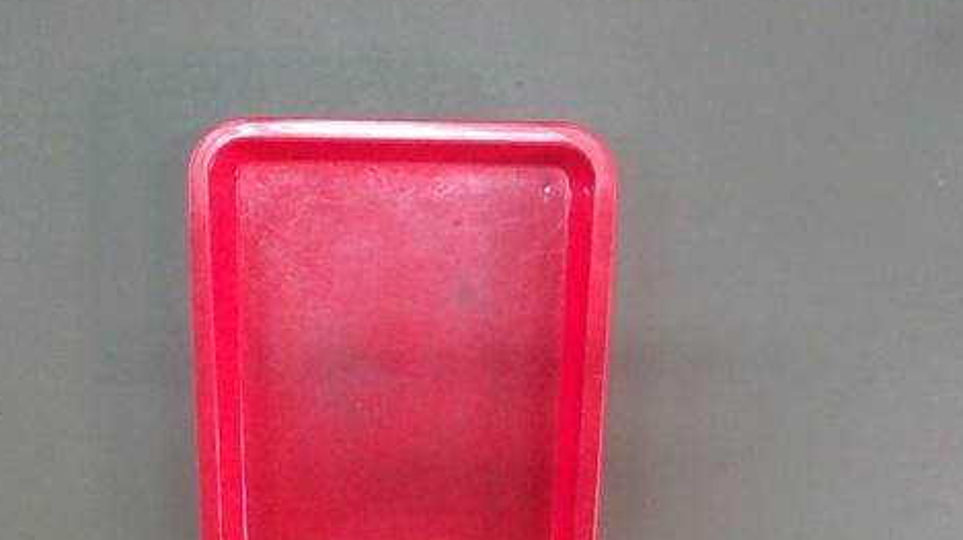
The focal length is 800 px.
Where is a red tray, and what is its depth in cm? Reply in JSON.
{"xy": [401, 276], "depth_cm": 52.6}
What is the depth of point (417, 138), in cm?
49.0
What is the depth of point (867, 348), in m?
0.532
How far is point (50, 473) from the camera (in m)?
0.561
